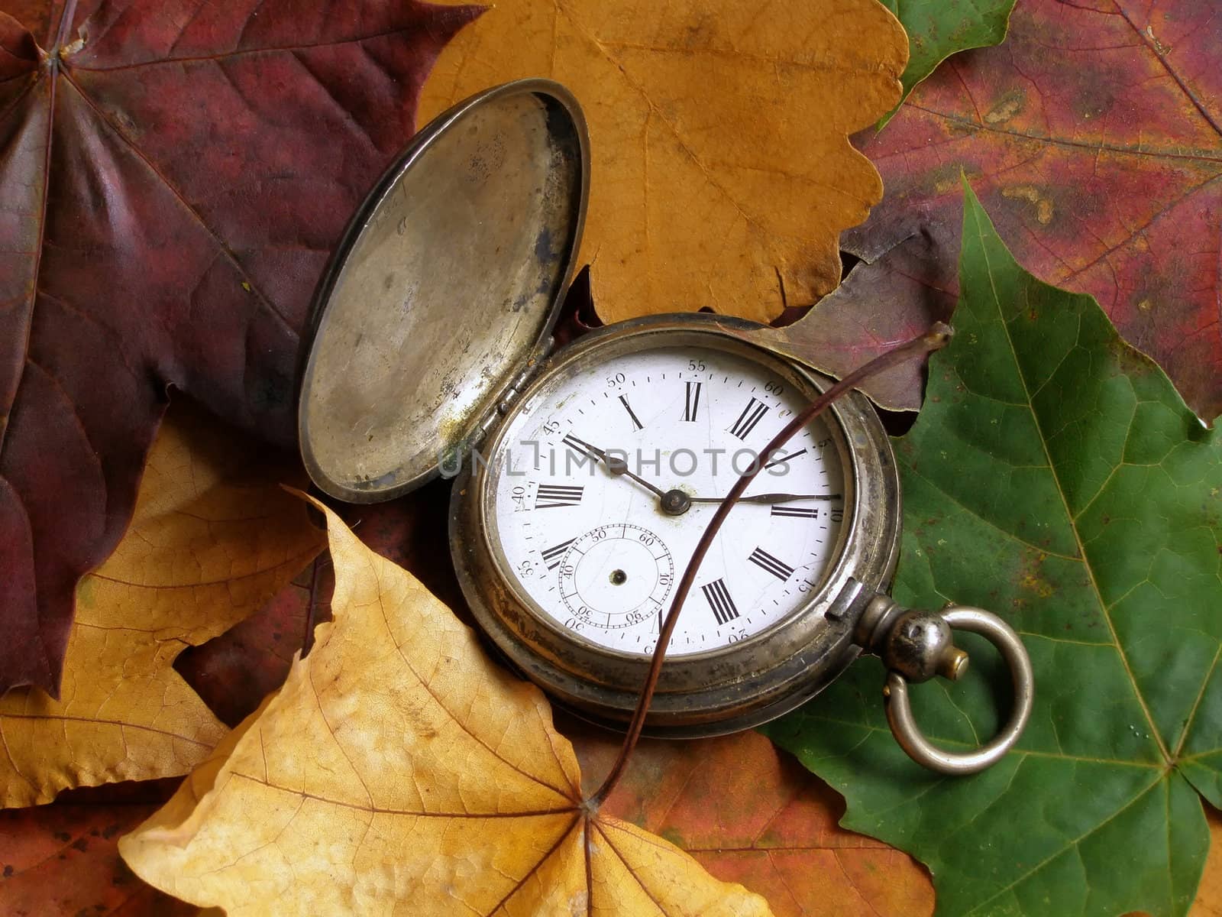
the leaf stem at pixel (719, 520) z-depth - 178 mm
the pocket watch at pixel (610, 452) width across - 44 mm
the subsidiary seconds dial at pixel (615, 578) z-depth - 199 mm
